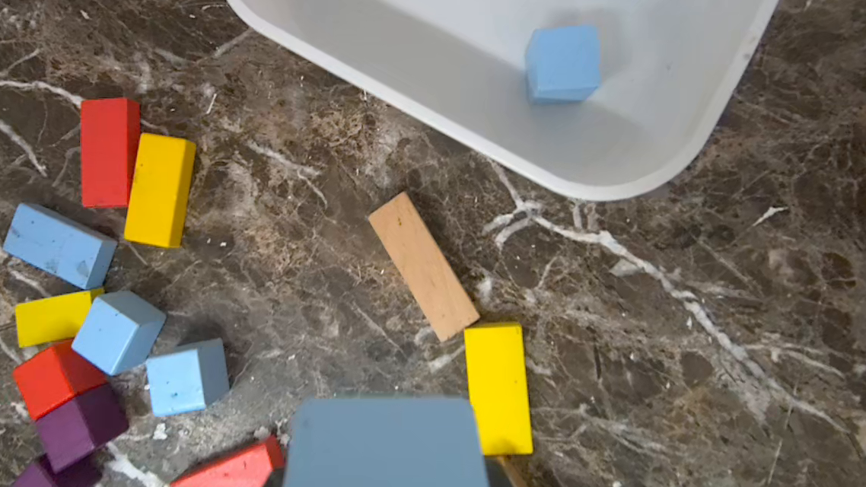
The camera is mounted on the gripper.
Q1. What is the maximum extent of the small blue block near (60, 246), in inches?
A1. 2.5 in end to end.

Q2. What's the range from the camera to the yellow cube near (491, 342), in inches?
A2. Its depth is about 10.5 in.

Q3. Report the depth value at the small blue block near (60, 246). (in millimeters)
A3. Around 301 mm.

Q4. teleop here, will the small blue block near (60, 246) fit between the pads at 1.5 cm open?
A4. No.

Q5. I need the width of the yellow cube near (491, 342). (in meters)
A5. About 0.029 m across.

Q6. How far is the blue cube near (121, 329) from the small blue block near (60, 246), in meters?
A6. roughly 0.067 m

